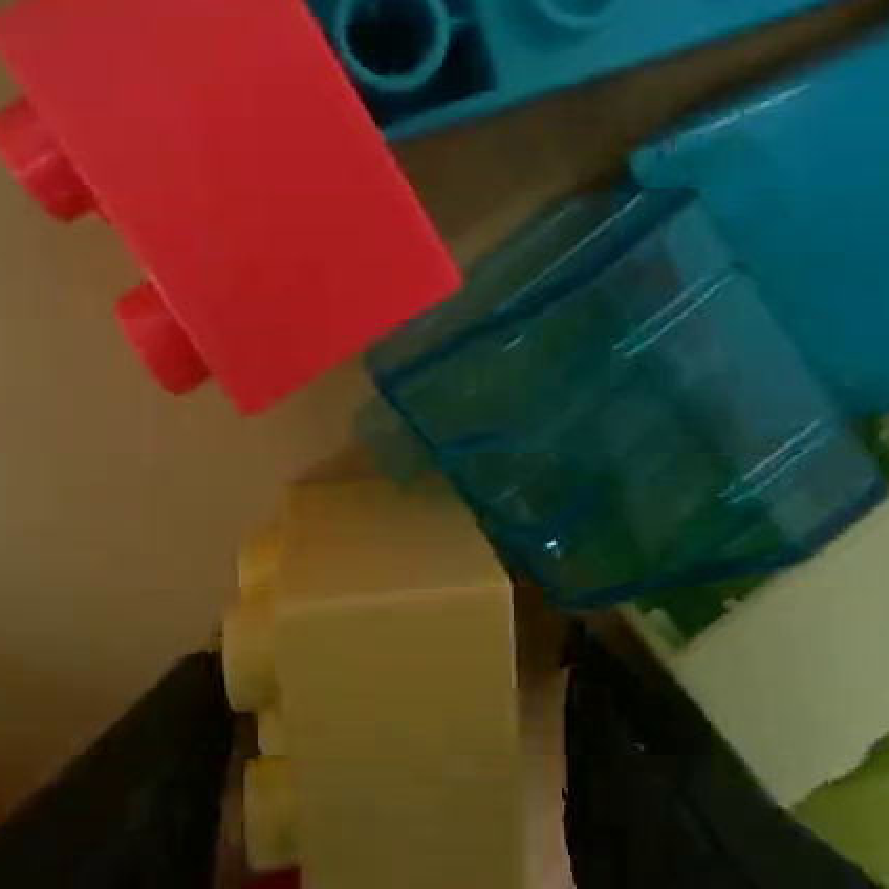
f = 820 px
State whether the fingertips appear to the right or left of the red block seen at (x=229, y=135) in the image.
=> right
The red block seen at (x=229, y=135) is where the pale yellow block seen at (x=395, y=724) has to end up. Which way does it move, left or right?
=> left
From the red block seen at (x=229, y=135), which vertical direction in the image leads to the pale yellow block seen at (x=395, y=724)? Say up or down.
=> down
